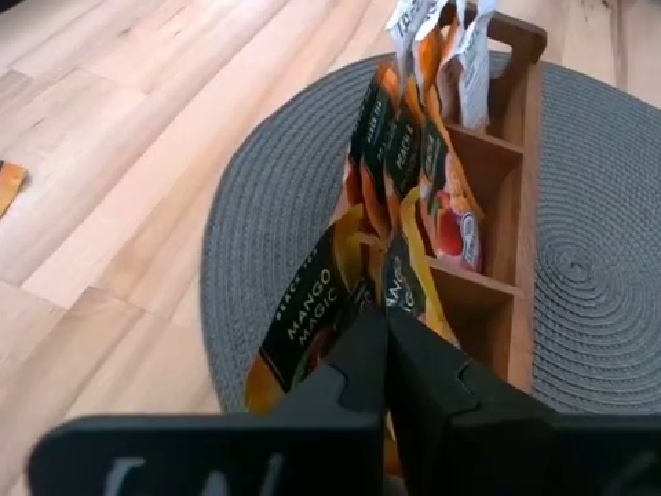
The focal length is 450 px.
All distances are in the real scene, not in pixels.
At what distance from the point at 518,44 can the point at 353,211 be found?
165 millimetres

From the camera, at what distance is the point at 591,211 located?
25.6 centimetres

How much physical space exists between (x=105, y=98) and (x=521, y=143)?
0.218m

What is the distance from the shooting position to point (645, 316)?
22.0cm

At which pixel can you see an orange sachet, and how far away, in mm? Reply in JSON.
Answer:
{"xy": [313, 324], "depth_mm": 123}

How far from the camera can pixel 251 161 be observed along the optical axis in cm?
23.6

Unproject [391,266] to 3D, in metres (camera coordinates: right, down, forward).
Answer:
(0.017, 0.005, 0.125)

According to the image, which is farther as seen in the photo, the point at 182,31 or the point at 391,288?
the point at 182,31

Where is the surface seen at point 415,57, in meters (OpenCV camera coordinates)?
(0.035, -0.079, 0.184)

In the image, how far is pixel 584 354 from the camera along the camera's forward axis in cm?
20.3

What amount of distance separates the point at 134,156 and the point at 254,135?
62mm

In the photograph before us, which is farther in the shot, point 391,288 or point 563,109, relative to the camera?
point 563,109

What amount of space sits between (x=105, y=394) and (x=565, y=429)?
17.0cm

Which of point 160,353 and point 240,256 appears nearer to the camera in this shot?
point 160,353

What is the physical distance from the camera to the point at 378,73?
175mm

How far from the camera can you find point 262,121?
25.4 cm

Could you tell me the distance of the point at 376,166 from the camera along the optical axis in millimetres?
158

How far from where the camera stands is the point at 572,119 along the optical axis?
11.86 inches
